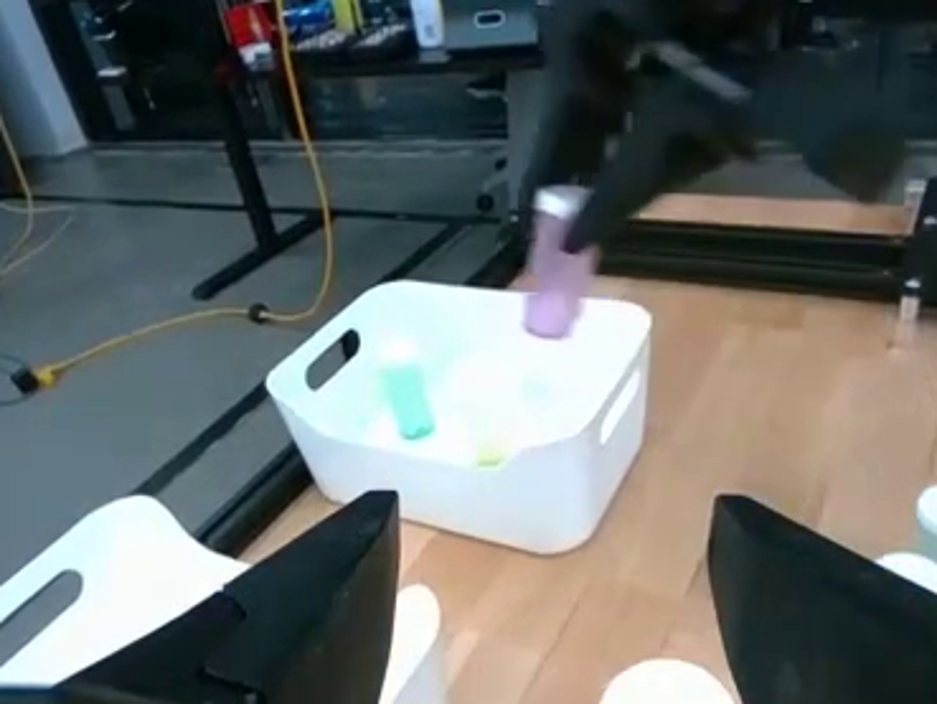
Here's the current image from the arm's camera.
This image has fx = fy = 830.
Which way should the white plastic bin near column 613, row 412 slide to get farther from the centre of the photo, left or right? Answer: right
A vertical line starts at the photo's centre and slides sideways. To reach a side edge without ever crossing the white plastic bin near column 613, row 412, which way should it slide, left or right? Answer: left
